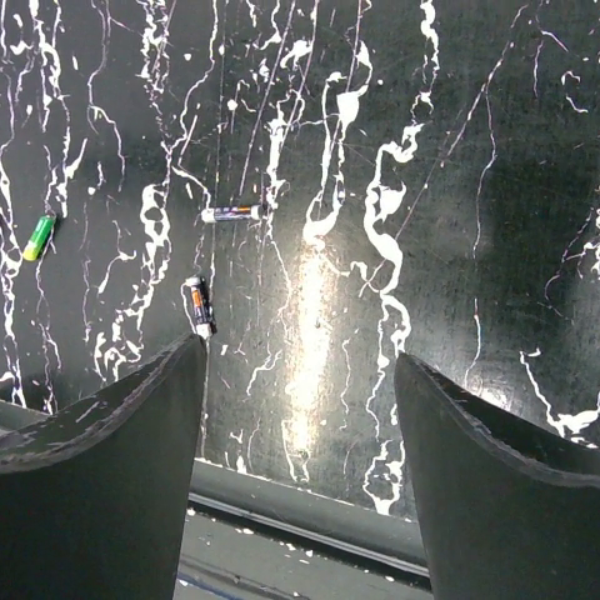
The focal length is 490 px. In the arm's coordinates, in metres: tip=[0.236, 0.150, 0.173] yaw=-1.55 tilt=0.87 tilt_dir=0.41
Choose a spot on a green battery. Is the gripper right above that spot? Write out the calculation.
Green battery: pixel (45, 221)
Spot straight below the gripper: (410, 316)
Error right in the picture ~ -0.288 m
Error up in the picture ~ 0.068 m
Picture right, in the arm's axes = (cos(yaw), sin(yaw)) = (cos(-1.55), sin(-1.55)) = (0.021, -1.000)
Picture up, in the arm's axes = (-sin(yaw), cos(yaw)) = (1.000, 0.021)
Move = error right * picture right + error up * picture up = -0.288 * (0.021, -1.000) + 0.068 * (1.000, 0.021) = (0.062, 0.289) m
New position = tip + move = (0.236, 0.150) + (0.062, 0.289) = (0.298, 0.439) m
Length of the move = sqrt(0.062**2 + 0.289**2) = 0.296 m
Lined up (within 0.02 m)? 0.296 >= 0.02, so no
